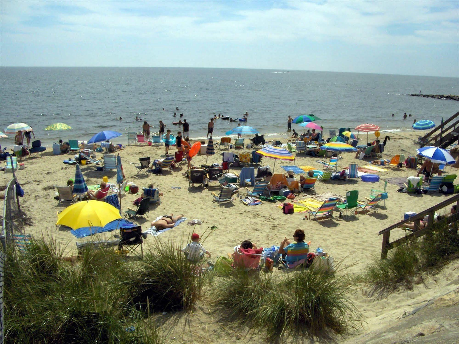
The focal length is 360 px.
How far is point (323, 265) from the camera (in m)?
5.289
